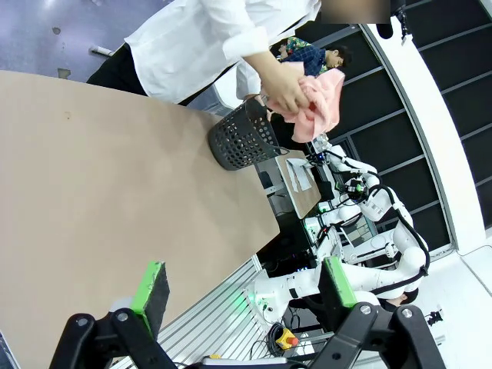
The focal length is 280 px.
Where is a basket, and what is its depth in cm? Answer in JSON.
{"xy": [243, 142], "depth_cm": 94.3}
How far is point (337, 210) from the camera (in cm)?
212.8
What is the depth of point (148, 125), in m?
0.736
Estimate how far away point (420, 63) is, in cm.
347.9
